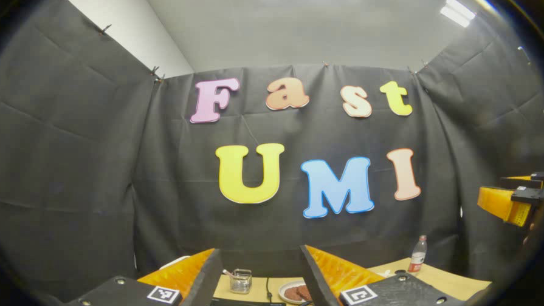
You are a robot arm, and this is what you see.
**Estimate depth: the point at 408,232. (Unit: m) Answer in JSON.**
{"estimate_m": 0.807}

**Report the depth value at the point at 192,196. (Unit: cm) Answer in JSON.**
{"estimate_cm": 92.8}

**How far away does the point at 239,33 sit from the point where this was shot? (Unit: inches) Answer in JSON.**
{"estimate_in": 82.6}

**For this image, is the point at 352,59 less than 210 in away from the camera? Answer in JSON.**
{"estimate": true}

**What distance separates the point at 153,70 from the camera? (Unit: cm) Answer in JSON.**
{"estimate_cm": 127.8}

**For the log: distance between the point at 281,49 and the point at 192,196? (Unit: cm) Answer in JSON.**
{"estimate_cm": 240.8}

